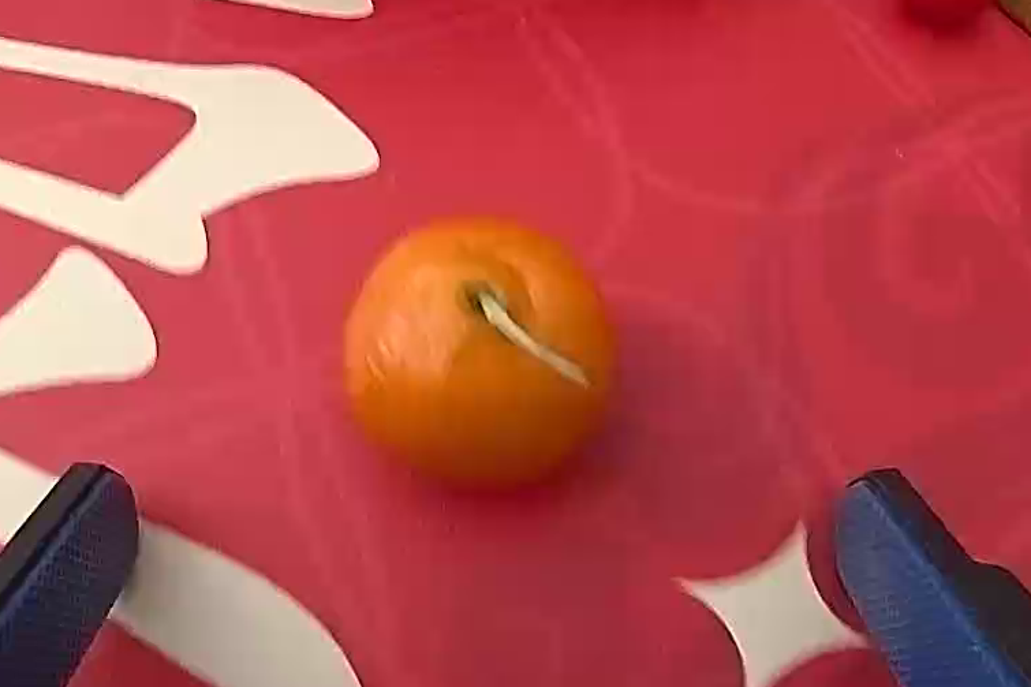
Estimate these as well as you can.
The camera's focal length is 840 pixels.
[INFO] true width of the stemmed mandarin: 0.034 m
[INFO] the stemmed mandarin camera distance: 0.094 m
